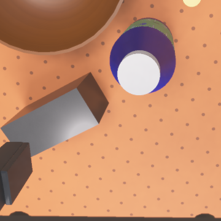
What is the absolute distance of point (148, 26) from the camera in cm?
27.5

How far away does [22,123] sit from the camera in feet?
1.13

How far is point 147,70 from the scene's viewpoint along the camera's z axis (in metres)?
0.23

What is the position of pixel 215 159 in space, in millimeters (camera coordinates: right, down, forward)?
(128, 60, 394)

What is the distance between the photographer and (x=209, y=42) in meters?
0.35

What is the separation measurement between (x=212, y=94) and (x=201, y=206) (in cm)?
15.3

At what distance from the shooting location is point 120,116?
0.39 meters

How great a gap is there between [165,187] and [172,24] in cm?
20.3

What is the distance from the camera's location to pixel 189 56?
14.02 inches

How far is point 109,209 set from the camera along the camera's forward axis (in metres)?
0.44

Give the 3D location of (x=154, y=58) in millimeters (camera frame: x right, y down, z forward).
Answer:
(31, -37, 232)

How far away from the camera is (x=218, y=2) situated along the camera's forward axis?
332mm
